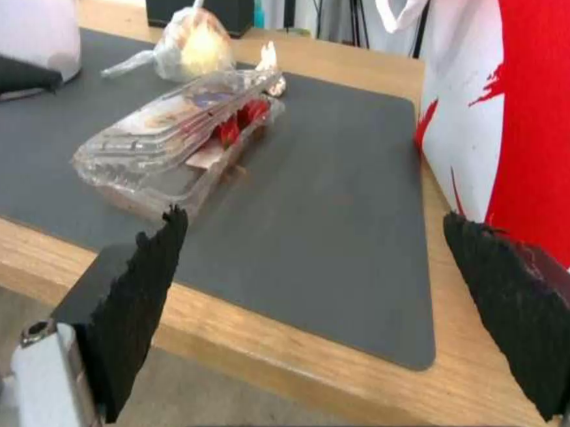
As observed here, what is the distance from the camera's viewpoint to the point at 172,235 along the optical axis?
11.9cm

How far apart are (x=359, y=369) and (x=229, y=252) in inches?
4.53

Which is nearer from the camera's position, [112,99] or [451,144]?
[451,144]

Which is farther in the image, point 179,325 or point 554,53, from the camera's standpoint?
point 179,325

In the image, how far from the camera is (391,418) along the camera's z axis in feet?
0.602

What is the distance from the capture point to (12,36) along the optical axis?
13.93 inches

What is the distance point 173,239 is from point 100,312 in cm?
4.4

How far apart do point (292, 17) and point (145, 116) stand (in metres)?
1.336

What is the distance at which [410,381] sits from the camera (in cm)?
19.1

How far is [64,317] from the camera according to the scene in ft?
0.247

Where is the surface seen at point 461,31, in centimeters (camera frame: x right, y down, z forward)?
(12.1, -9.4, 21.4)

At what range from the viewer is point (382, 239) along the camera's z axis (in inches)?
10.67

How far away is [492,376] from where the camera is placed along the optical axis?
195 mm

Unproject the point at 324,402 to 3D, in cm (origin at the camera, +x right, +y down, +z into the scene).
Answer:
(2.4, 8.7, 19.2)

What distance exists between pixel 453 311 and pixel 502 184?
0.253ft

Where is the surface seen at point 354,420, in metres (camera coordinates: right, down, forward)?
(0.042, 0.095, 0.190)

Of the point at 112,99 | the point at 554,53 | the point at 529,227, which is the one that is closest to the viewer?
the point at 554,53

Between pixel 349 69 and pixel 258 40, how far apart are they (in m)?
0.220

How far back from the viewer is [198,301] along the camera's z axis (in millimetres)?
214

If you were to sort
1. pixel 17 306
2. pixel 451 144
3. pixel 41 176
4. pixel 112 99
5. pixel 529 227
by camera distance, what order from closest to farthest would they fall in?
pixel 529 227, pixel 451 144, pixel 41 176, pixel 112 99, pixel 17 306

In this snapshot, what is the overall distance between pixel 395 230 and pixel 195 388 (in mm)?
839

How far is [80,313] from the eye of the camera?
0.076 m

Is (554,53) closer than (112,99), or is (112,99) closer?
(554,53)
